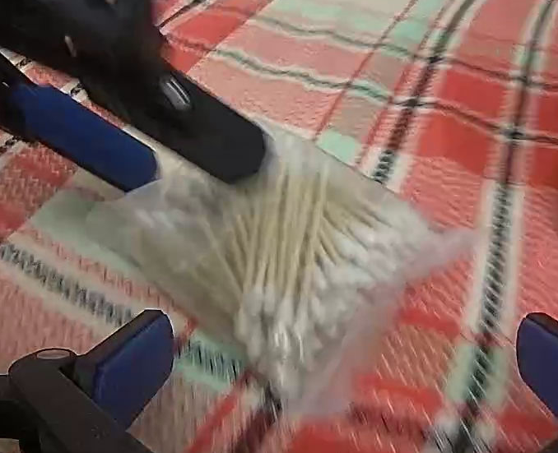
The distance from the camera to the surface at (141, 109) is 0.130 m.
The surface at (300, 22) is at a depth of 0.346 m.
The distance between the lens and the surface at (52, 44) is 0.108 m.
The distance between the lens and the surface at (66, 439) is 0.071 m.
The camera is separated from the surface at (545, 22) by 0.349 m.
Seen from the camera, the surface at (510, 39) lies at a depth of 0.335 m.
